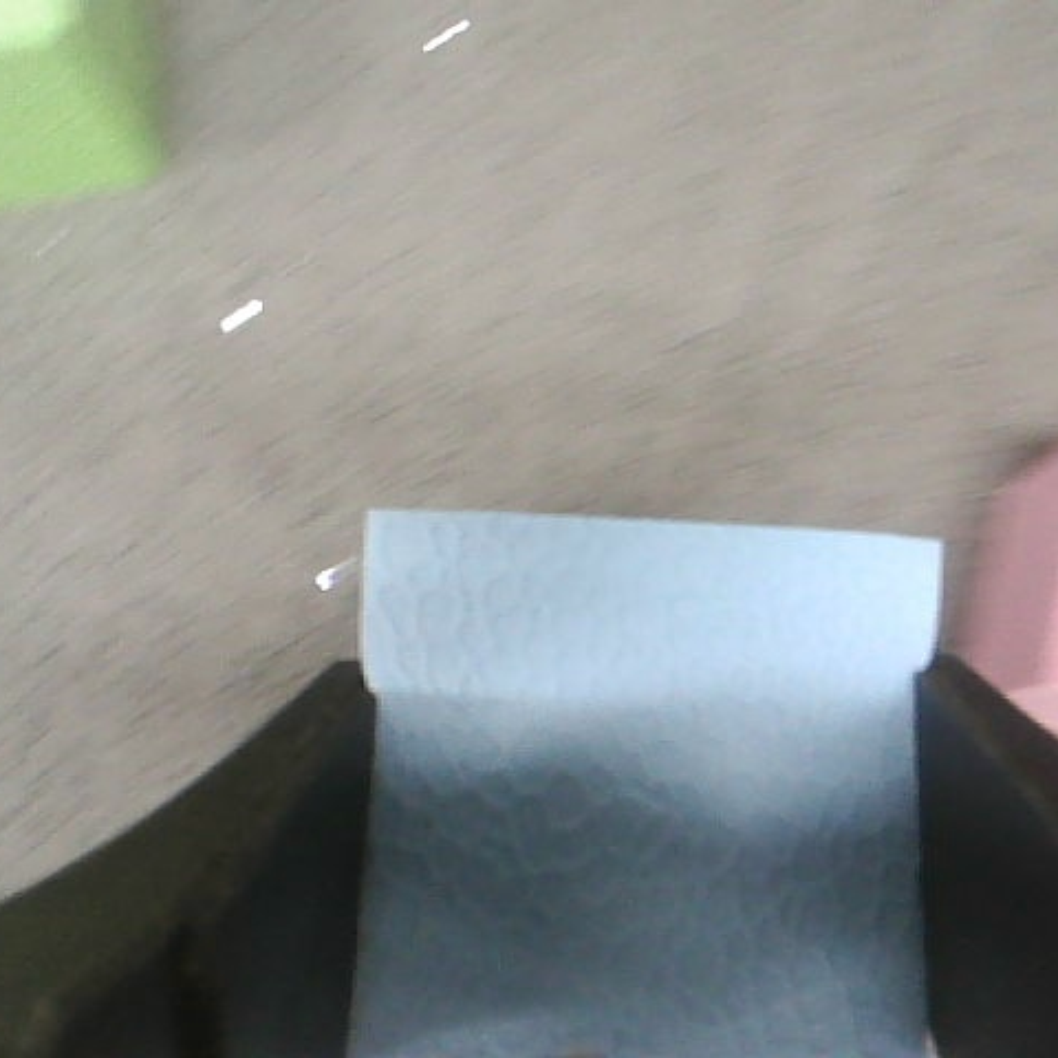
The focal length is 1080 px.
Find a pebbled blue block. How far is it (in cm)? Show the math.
Location: (646, 816)
Endpoints: (375, 784), (915, 798)
Apparent size = sqrt((915 - 375)^2 + (798 - 784)^2) = 540 px
Actual size ≈ 5.3 cm
Depth = focal length * actual size / apparent size = 1080 * 5.3 / 540 = 10.6 cm
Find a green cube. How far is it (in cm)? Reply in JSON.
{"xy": [45, 82], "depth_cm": 26.9}
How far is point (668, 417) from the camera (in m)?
0.30
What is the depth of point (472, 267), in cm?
31.6
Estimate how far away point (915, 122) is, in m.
0.34
